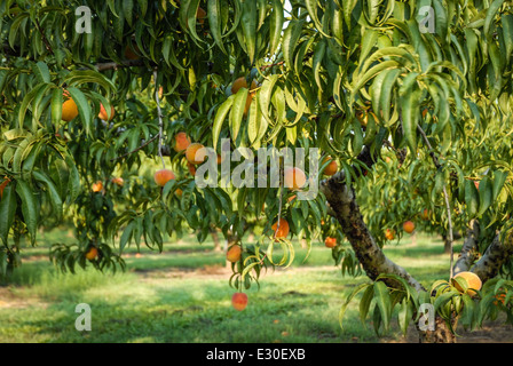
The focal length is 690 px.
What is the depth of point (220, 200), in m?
2.28
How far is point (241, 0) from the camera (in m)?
1.75
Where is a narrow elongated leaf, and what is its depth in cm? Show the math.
Position in the image: (28, 207)
Edges: (22, 181), (34, 241)
Apparent size = √((34 - 22)² + (241 - 181)²) = 61 px
Real size ≈ 15.2 cm
Depth = focal length · real size / apparent size = 690 · 15.2 / 61 = 171.9 cm
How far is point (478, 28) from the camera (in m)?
1.79
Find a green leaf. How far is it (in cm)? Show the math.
Position in the image: (411, 118)
Edges: (411, 92), (411, 152)
Apparent size = 152 - 92 = 60 px
Real size ≈ 12.6 cm
Depth = focal length · real size / apparent size = 690 · 12.6 / 60 = 144.9 cm
